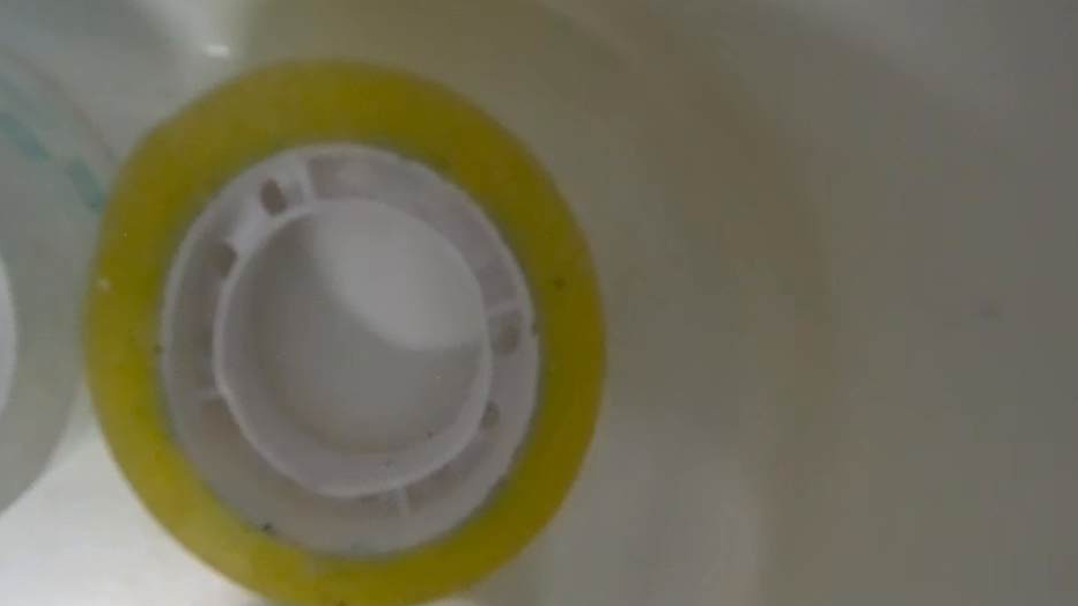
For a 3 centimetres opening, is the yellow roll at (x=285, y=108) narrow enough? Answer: No.
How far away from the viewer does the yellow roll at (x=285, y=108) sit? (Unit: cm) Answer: 6.5 centimetres.
